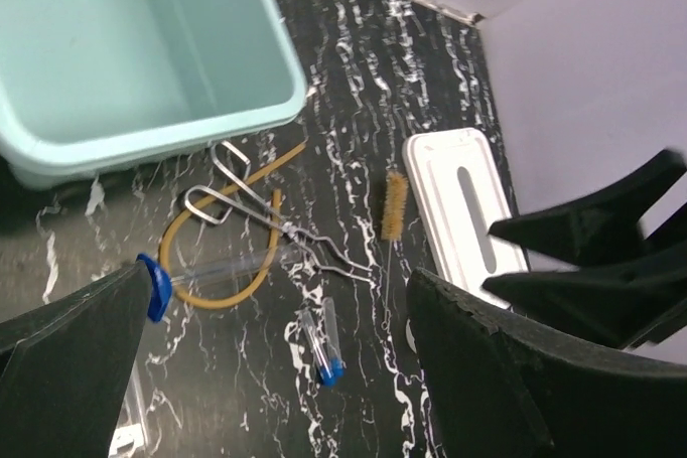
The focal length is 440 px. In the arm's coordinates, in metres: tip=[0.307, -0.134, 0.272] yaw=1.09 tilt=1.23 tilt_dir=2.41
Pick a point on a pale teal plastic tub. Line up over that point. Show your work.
Pale teal plastic tub: at (127, 67)
Where the gripper would land: (94, 312)
Gap right in the picture ≈ 0.001 m
Gap up in the picture ≈ 0.225 m
Picture right, in the arm's axes = (cos(yaw), sin(yaw)) = (cos(1.09), sin(1.09)) = (0.462, 0.887)
Picture up, in the arm's axes = (-sin(yaw), cos(yaw)) = (-0.887, 0.462)
Move = gap right × picture right + gap up × picture up = 0.001 × (0.462, 0.887) + 0.225 × (-0.887, 0.462) = (-0.199, 0.105) m
Goal = tip + move = (0.307, -0.134) + (-0.199, 0.105) = (0.108, -0.029) m
Distance to move = √((-0.199)² + 0.105²) = 0.225 m
Lined up already (within 0.02 m)? 0.225 ≥ 0.02, so no
